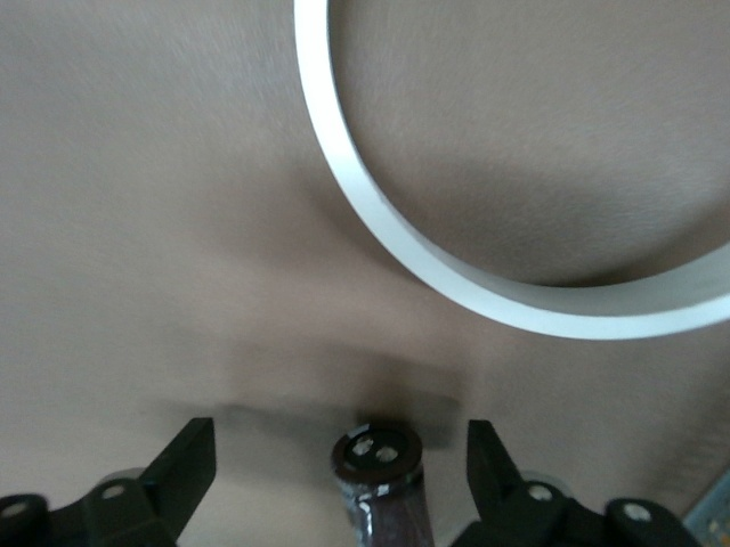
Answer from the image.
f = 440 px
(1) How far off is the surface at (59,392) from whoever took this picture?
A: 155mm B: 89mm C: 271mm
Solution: A: 155mm
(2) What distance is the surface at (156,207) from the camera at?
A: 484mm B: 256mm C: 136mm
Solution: C: 136mm
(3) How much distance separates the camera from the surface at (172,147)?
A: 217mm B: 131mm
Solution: B: 131mm
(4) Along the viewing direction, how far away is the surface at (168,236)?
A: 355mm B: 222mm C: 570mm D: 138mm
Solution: D: 138mm
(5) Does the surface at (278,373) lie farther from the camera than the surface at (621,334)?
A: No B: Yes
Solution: B: Yes
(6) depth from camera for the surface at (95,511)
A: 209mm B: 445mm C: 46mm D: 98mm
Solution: D: 98mm
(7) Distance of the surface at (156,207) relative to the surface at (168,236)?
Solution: 9mm.
